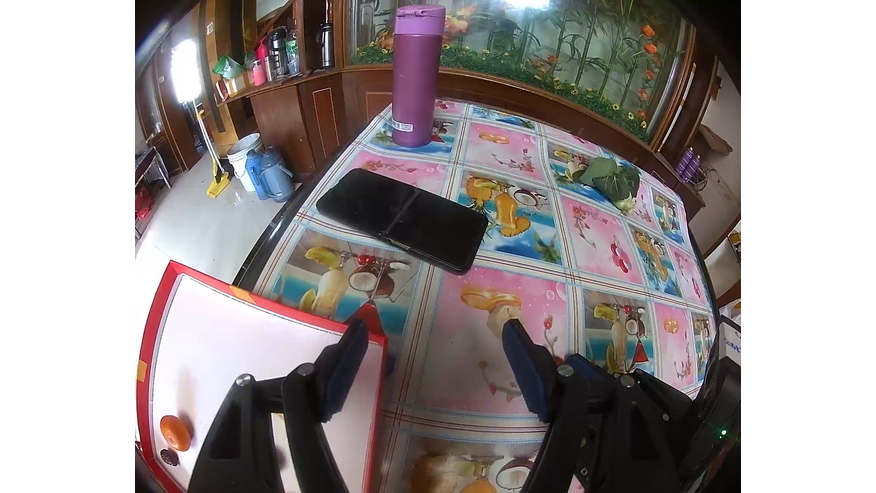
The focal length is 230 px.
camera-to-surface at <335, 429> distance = 0.119 m
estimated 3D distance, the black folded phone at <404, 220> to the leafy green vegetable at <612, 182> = 0.343 m
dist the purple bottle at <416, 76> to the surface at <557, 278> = 0.294 m
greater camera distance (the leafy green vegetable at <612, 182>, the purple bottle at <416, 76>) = the leafy green vegetable
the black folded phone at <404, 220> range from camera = 0.217 m
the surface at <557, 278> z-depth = 0.211 m
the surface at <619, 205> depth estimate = 0.294 m
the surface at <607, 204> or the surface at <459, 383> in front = the surface at <459, 383>
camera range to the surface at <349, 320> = 0.174 m
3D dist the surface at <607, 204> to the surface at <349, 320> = 0.407 m
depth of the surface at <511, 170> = 0.307 m
